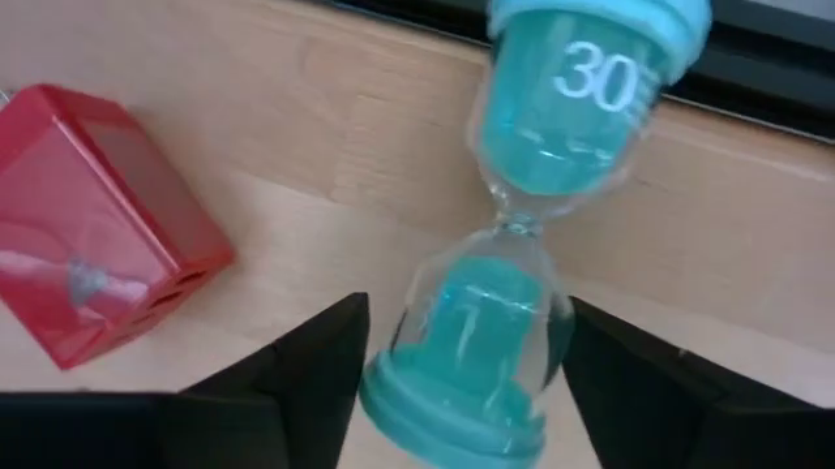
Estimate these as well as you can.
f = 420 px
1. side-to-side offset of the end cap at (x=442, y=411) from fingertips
Left 0.6 centimetres.
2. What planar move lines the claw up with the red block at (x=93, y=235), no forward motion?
Left 8.6 centimetres; up 2.3 centimetres.
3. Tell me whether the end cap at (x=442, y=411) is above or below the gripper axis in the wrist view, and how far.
Down 0.4 centimetres.
